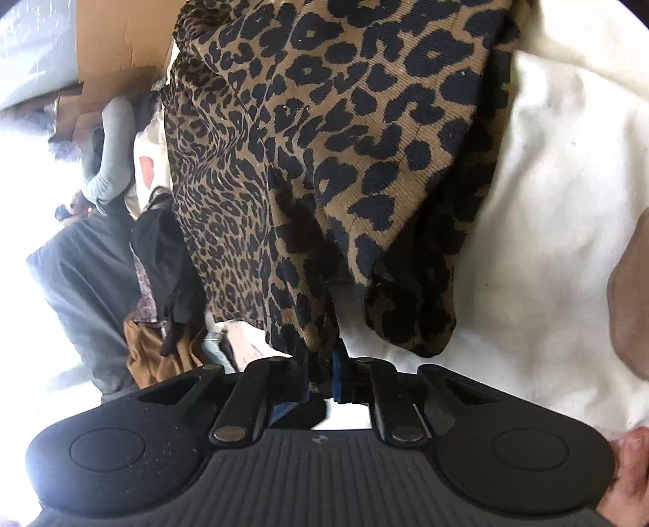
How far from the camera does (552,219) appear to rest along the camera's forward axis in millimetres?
71

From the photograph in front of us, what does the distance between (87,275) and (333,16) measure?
80.6 cm

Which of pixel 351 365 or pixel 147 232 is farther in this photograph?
pixel 147 232

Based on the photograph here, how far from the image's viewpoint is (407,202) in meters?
0.089

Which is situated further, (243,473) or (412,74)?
(412,74)

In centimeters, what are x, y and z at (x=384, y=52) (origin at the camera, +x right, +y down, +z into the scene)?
(2.5, -8.4, 8.9)

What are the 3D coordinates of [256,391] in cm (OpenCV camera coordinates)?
(-1.7, 3.2, 7.6)

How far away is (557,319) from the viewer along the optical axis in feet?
0.253

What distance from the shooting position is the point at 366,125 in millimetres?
99

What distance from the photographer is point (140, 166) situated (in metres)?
0.507

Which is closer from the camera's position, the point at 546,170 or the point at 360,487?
the point at 360,487

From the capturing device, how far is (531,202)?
75mm

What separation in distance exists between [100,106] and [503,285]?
0.869 m

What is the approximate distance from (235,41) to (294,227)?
140 mm

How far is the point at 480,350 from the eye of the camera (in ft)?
0.341

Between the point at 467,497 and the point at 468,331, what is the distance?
0.080 metres

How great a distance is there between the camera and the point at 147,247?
0.455 metres
